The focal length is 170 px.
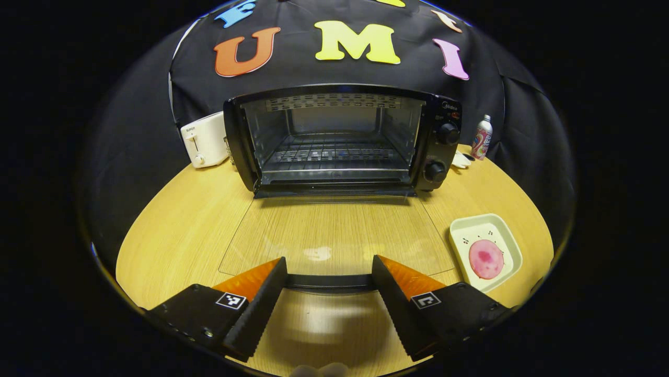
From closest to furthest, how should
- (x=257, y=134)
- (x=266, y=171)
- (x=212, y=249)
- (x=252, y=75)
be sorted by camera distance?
(x=212, y=249), (x=257, y=134), (x=266, y=171), (x=252, y=75)

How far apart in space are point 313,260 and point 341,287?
0.051 metres

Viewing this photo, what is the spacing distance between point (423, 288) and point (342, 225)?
5.72 inches

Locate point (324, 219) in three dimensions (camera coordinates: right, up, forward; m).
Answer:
(-0.011, -0.042, 0.225)

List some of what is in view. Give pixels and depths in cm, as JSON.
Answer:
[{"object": "door handle", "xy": [329, 283], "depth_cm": 13.8}]

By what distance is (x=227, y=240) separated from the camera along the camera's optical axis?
19.2cm

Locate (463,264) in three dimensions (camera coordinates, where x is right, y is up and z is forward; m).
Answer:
(0.154, -0.096, 0.133)

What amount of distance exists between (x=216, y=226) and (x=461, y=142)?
0.916 metres

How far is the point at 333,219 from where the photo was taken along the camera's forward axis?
0.735ft

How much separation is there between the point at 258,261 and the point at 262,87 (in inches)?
23.61

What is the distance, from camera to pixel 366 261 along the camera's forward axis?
0.554 ft

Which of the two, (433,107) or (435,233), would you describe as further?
(435,233)

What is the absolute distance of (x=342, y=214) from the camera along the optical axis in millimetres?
231

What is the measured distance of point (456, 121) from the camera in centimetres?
15.4

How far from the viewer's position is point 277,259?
0.446 ft

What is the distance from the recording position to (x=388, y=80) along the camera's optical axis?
0.442 metres

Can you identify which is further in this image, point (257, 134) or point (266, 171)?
point (266, 171)

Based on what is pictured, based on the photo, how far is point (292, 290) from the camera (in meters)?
0.141
